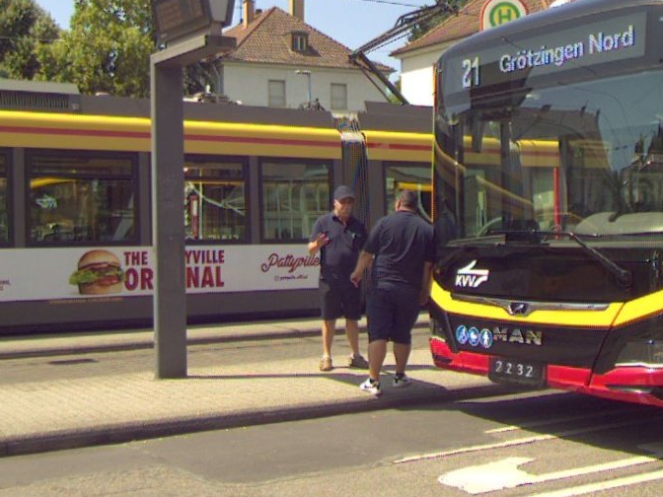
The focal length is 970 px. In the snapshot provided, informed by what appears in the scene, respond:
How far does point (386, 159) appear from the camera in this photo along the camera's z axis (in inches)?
637

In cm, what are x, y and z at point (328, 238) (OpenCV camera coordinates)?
(-5, -10, 924)

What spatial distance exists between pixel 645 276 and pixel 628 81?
1.28 meters

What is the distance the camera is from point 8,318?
12.3 meters

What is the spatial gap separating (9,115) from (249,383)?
6.04m

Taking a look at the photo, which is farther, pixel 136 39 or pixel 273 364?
pixel 136 39

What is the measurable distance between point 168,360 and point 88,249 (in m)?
4.73

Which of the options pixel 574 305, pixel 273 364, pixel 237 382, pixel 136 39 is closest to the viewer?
pixel 574 305

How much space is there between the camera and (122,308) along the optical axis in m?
13.3

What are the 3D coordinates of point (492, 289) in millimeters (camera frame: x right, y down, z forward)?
(1173, 285, 7294)

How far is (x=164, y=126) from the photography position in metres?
8.67

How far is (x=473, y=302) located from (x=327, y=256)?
211cm

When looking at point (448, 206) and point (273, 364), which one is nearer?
point (448, 206)

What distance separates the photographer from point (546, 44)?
23.5 feet

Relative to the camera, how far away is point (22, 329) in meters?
13.4

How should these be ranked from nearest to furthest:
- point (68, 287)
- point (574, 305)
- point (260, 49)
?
1. point (574, 305)
2. point (68, 287)
3. point (260, 49)

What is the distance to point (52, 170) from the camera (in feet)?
41.8

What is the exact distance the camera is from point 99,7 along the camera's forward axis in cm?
4780

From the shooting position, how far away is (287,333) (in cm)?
1285

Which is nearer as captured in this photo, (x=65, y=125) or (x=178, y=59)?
(x=178, y=59)

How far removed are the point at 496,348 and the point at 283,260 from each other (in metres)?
7.77

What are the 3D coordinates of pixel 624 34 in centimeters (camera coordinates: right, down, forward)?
(192, -137, 659)

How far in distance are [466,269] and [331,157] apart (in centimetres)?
799
